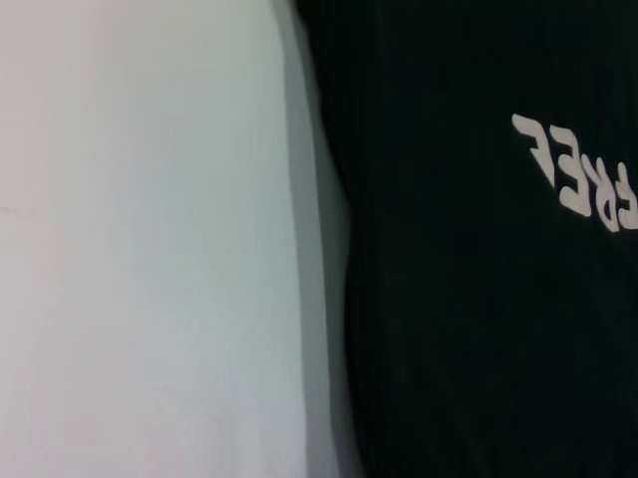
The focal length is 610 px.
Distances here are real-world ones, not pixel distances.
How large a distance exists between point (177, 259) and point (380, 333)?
76 mm

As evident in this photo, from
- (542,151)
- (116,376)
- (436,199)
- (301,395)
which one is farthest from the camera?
(542,151)

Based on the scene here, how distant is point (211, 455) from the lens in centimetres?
16.6

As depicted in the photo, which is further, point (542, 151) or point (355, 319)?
point (542, 151)

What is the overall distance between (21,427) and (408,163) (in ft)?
0.547

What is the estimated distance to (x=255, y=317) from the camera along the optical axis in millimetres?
187

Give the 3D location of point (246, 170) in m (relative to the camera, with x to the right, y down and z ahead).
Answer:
(-0.021, -0.024, 0.199)

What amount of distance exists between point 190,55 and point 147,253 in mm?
69

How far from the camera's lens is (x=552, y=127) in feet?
1.153

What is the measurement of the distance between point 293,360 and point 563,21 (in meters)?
0.328

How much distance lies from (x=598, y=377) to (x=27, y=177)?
280 millimetres

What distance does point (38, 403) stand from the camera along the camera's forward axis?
0.463ft

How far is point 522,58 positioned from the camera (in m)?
0.350

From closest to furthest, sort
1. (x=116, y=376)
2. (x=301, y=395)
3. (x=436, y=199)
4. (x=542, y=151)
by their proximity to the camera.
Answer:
1. (x=116, y=376)
2. (x=301, y=395)
3. (x=436, y=199)
4. (x=542, y=151)

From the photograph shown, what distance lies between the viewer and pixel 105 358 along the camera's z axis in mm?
154

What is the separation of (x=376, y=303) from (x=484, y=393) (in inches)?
2.61

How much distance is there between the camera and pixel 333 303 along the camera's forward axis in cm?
21.1

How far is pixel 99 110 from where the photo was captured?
0.170 metres

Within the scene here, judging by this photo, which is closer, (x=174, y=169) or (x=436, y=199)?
(x=174, y=169)

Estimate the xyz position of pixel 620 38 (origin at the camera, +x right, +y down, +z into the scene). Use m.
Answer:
(0.237, -0.157, 0.470)

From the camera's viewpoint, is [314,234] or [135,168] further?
[314,234]

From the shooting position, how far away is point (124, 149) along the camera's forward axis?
0.172 metres

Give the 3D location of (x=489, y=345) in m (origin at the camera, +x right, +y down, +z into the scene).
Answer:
(0.073, 0.042, 0.252)
